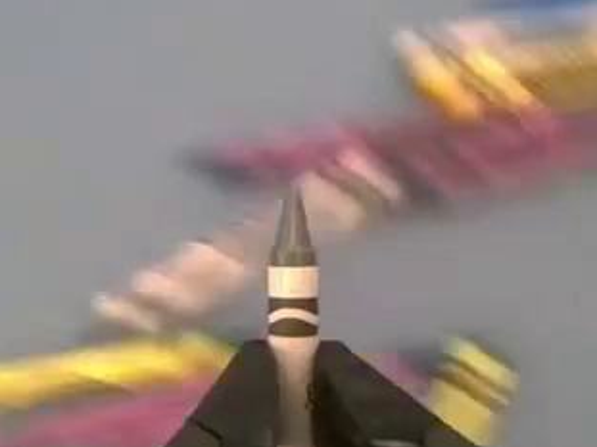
Input: Checking: how far is point (191, 110) from the white crayon at pixel (290, 307)?
Output: 8.7cm or so.
Input: Depth difference? point (125, 179) vs. the white crayon at pixel (290, 307).
Output: Roughly 6.7cm.
Input: Is it point (93, 35) or point (160, 430) that's farther from the camera?
Output: Point (93, 35), it's more distant.
Input: Find the distance between point (191, 110) and the camera.
Output: That's 17.0cm.
